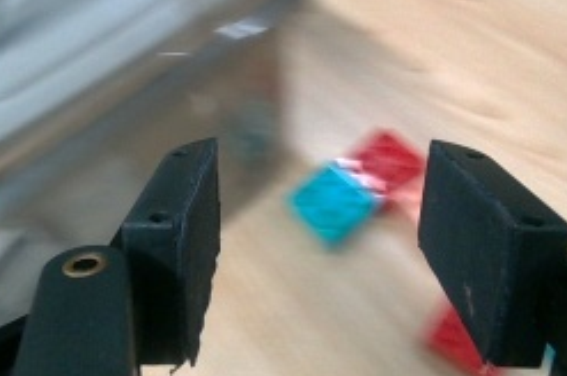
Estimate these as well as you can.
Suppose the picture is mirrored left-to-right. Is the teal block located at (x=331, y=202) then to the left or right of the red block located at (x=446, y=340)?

right

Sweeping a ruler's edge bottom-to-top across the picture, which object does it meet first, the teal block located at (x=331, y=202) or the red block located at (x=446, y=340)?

the red block

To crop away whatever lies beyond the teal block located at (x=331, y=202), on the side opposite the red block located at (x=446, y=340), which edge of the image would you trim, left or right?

left

